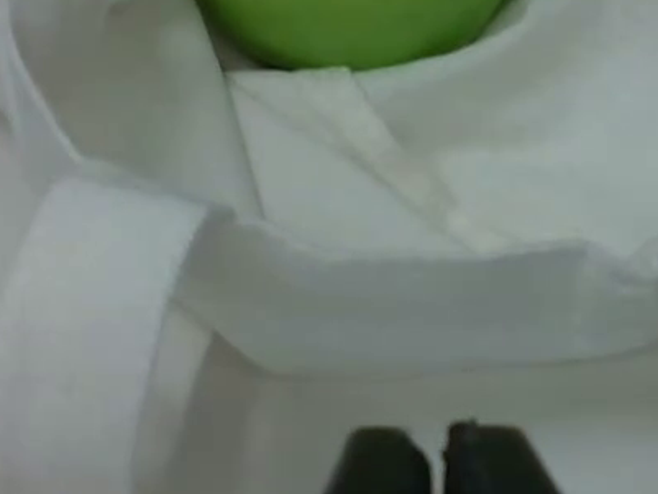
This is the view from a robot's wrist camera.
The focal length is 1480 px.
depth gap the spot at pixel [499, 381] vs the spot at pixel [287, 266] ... 0.051 m.
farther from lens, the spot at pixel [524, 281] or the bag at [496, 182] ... The bag at [496, 182].
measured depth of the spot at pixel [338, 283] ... 0.254 m.
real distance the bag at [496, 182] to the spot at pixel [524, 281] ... 0.065 m.
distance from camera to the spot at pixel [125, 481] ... 0.215 m.
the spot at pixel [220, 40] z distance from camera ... 0.337 m.
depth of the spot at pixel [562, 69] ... 0.331 m.
